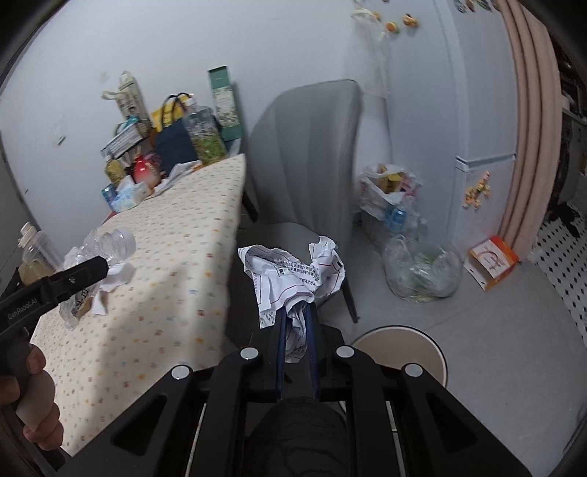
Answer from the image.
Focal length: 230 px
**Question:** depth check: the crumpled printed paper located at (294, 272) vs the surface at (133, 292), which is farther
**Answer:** surface at (133, 292)

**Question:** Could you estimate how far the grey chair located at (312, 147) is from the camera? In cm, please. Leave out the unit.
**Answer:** 58.2

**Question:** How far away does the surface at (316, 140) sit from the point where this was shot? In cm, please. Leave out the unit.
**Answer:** 55.0

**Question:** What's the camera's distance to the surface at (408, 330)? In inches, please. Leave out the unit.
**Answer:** 17.0

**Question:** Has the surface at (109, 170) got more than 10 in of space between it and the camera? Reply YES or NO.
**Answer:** YES.

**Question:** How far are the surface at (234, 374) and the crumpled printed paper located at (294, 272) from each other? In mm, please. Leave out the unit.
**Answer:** 72

